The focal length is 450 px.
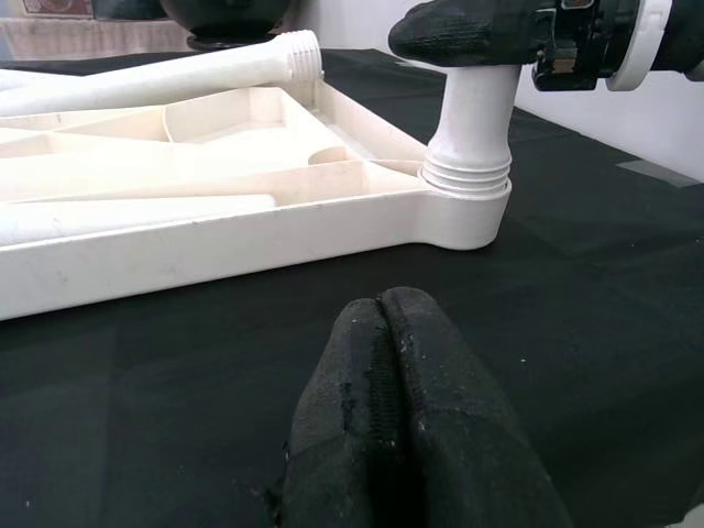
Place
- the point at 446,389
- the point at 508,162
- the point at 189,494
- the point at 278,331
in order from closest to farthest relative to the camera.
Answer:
the point at 446,389, the point at 189,494, the point at 278,331, the point at 508,162

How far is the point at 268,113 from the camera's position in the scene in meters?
0.421

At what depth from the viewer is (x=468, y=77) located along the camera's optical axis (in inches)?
8.74

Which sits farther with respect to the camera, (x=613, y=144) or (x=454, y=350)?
(x=613, y=144)

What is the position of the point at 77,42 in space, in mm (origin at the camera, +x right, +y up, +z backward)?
(-790, 628, -1253)

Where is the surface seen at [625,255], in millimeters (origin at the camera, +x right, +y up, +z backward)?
(173, 5, -285)

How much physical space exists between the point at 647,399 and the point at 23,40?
1598 millimetres

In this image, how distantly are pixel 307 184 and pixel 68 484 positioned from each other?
182 mm

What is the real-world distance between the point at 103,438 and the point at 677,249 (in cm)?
34.2

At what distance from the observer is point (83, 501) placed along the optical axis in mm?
136

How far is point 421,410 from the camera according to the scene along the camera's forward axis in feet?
0.200

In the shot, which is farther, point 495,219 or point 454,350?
point 495,219

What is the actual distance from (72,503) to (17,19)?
1530 millimetres

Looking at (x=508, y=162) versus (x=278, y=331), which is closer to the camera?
(x=278, y=331)

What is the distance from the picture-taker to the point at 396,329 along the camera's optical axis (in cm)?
7.8

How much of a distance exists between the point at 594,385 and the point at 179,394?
17.5cm

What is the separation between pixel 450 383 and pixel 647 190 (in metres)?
0.404

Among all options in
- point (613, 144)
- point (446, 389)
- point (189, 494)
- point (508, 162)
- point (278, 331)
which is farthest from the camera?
point (613, 144)

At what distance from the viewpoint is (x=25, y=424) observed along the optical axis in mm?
158

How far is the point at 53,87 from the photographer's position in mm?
385

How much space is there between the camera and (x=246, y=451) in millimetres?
153

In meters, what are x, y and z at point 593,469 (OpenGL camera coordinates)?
(0.089, -0.077, -0.166)

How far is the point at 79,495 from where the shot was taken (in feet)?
0.450
